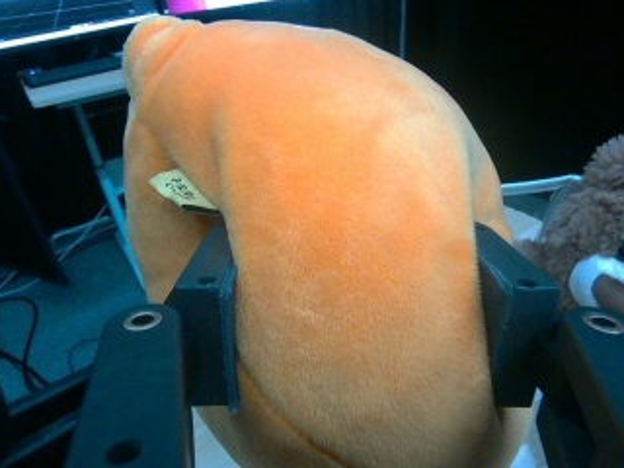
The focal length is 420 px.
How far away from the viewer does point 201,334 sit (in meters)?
0.075

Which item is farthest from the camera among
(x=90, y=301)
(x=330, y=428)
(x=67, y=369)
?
(x=90, y=301)

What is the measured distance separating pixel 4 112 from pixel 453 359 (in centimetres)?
180.2

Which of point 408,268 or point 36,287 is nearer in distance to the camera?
point 408,268

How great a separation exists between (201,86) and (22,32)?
5.365 ft

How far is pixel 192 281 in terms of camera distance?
0.075 metres

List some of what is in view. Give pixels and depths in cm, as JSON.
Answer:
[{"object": "orange plush", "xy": [324, 264], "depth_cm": 7.7}]

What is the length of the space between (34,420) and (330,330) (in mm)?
49

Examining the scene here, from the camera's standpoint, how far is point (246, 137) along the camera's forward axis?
3.28 inches

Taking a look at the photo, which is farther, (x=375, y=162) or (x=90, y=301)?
(x=90, y=301)

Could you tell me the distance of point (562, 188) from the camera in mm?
336

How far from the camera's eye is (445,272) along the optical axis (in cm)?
7.9

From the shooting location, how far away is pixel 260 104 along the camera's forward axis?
0.280 feet

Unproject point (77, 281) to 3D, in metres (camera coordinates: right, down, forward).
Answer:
(-0.939, 0.191, 1.676)

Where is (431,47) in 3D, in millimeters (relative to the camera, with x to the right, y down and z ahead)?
(404, -627, 1424)

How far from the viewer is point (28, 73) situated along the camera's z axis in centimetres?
136.0

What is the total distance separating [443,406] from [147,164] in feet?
0.270

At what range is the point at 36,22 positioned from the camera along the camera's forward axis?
133.1cm
